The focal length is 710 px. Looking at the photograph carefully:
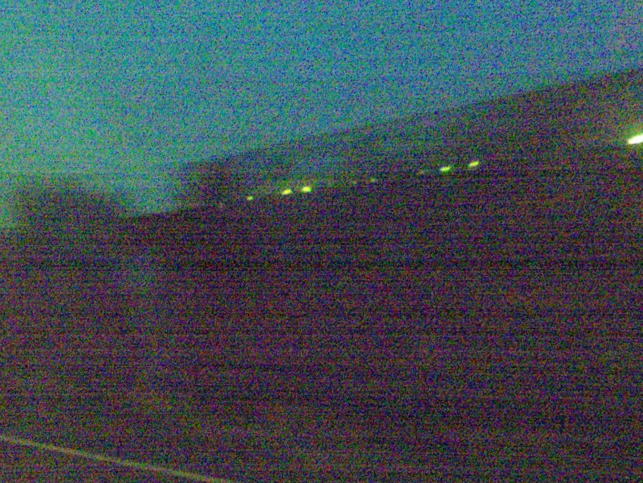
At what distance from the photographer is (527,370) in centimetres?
607

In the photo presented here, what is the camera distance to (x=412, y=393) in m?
6.07

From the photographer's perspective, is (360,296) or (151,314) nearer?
(360,296)

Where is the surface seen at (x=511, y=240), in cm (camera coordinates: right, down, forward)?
(152, 1, 623)

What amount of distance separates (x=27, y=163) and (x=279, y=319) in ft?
17.2

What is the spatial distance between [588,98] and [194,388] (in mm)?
4347

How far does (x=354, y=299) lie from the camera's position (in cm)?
698

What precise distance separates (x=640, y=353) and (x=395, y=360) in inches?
74.9

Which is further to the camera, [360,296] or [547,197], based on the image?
[360,296]

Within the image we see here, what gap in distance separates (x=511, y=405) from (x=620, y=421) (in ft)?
2.42

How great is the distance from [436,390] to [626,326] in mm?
1436

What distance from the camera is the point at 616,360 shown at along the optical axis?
5781 mm

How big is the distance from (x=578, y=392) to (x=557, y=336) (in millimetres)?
580

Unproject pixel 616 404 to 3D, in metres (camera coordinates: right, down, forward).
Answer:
(2.02, 1.12, 5.34)

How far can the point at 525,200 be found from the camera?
618 cm

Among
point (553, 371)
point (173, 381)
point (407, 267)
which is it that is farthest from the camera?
point (173, 381)

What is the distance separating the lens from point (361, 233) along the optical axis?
270 inches

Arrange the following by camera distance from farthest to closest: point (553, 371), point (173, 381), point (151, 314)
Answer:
point (151, 314) > point (173, 381) > point (553, 371)

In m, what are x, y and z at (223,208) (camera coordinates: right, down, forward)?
(-1.09, -0.35, 7.80)

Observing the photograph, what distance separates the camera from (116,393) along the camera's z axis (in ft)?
27.7

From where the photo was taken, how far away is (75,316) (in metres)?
8.87

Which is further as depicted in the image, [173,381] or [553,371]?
[173,381]

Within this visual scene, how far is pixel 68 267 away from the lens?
896 centimetres
